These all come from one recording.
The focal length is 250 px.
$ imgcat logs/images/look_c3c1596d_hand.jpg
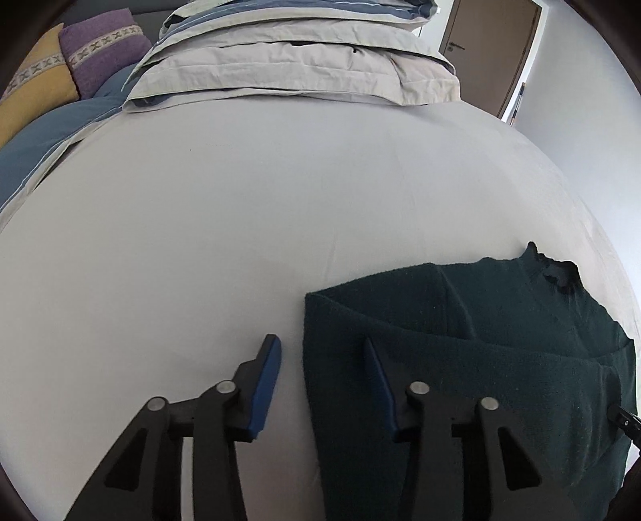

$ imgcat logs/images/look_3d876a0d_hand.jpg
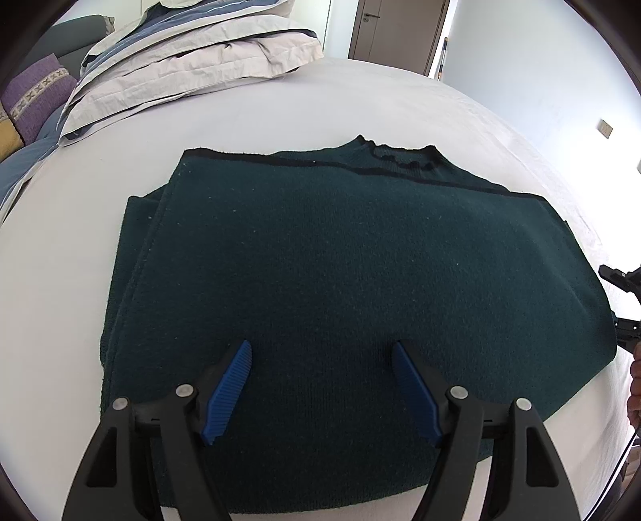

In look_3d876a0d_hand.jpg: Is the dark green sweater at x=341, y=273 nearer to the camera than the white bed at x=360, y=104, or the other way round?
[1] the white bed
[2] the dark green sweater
[2] the dark green sweater
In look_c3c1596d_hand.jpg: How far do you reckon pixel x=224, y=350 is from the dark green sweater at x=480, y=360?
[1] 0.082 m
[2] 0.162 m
[2] 0.162 m
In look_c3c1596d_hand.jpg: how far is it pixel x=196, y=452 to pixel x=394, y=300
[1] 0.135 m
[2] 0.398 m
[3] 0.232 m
[1] 0.135 m
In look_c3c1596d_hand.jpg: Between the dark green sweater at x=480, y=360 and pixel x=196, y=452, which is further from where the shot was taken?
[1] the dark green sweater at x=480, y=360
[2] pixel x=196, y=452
[1] the dark green sweater at x=480, y=360
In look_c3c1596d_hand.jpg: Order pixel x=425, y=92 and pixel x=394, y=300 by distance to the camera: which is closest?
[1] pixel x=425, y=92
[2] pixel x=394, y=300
[2] pixel x=394, y=300
